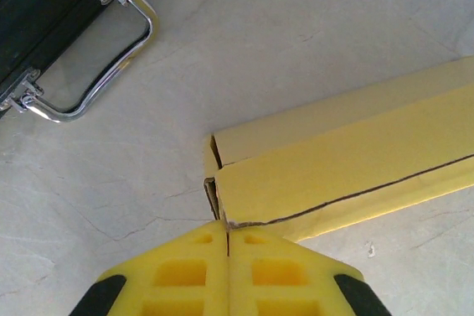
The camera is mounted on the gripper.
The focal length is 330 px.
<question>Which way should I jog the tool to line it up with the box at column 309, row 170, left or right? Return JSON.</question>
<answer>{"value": "right"}</answer>
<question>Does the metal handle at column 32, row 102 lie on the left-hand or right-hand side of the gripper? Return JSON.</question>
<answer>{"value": "left"}</answer>
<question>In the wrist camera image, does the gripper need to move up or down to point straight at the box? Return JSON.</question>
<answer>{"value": "up"}</answer>
